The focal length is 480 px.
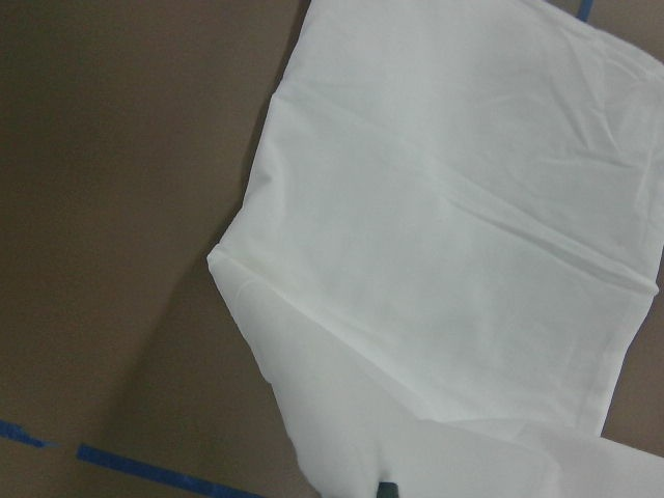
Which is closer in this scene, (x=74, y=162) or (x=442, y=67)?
(x=74, y=162)

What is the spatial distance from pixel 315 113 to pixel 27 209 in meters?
0.199

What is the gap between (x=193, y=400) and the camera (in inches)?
12.94

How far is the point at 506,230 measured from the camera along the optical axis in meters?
0.370

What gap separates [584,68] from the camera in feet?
1.235

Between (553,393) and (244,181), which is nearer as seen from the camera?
(244,181)

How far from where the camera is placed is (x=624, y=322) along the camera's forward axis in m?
0.390

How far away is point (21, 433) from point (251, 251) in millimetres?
187

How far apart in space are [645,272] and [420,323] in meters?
0.198

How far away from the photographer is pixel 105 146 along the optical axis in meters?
0.318

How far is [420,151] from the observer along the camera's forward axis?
0.355 metres

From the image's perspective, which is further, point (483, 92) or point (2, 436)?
point (483, 92)

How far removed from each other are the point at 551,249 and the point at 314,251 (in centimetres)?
18.8

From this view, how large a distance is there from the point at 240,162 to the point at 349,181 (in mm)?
77

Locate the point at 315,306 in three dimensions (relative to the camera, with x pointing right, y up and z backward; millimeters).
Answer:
(-12, -38, -334)

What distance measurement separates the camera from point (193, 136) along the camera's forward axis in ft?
1.076

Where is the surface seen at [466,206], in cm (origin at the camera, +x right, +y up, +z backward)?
(10.1, 3.4, -36.4)

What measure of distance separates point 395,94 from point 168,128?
161 mm

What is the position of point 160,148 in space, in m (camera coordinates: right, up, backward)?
(-0.116, 0.069, -0.324)

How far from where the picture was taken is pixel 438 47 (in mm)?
354

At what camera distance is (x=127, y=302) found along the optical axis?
1.051ft
